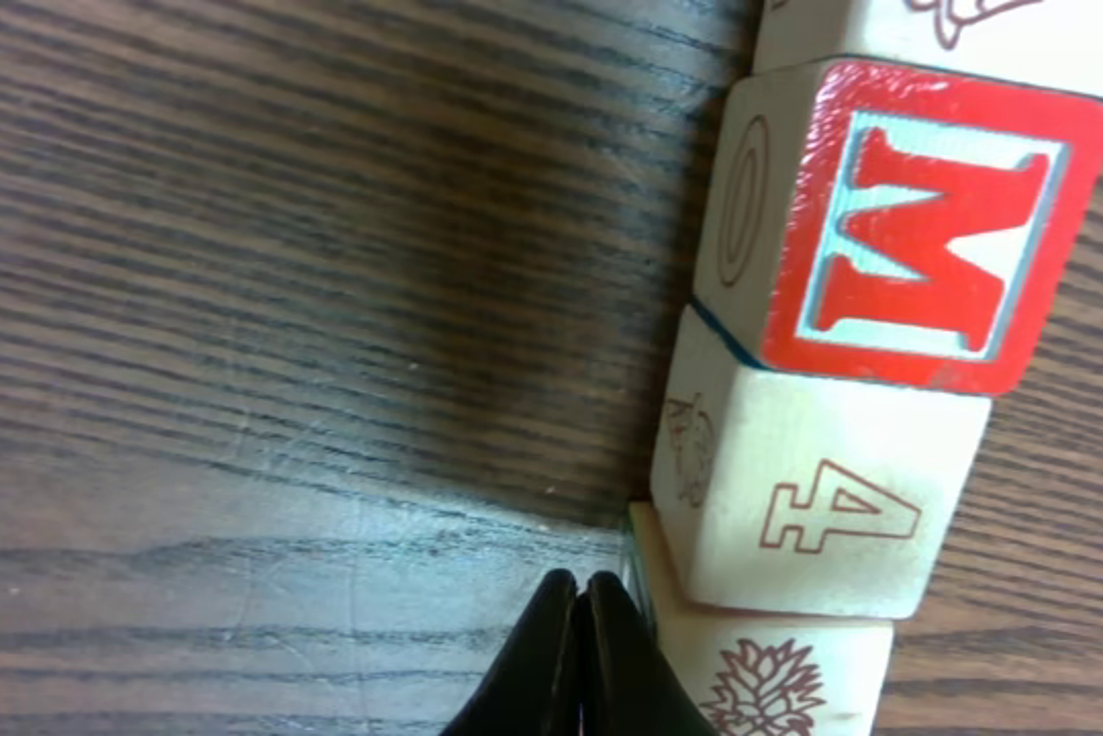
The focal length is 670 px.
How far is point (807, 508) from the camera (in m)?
0.075
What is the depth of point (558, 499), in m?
0.107
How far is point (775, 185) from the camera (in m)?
0.068
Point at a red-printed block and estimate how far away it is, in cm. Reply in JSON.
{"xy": [903, 180], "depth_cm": 6.3}
